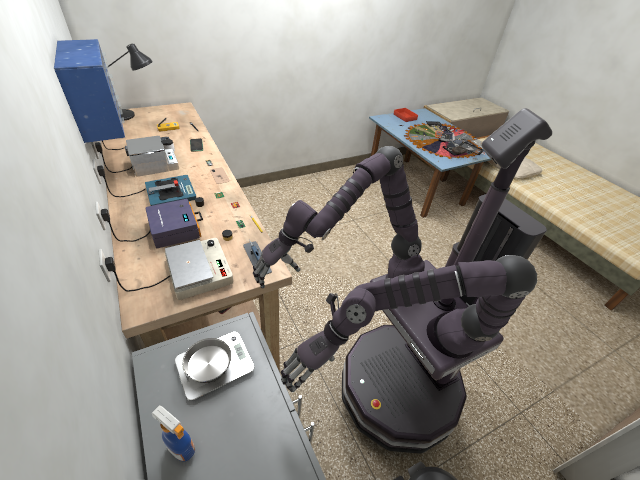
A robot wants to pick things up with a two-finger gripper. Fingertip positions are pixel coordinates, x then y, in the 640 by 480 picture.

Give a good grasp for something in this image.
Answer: [[162, 432], [178, 415]]

